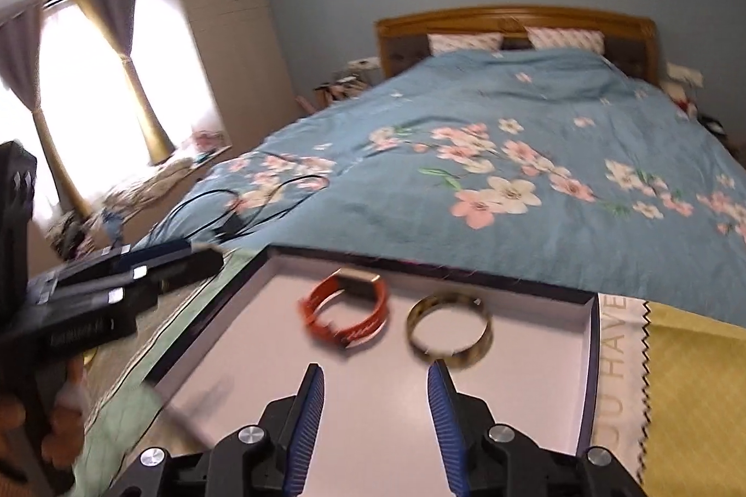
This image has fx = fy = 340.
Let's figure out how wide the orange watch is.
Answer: about 6.8 centimetres
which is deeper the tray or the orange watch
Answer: the orange watch
